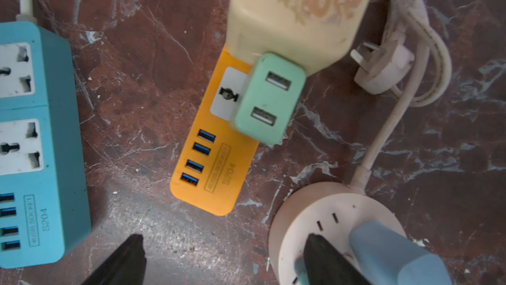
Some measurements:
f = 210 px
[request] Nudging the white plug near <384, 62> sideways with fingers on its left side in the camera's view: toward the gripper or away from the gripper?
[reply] Away from the gripper
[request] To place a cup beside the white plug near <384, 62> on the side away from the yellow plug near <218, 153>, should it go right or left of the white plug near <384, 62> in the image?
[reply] Right
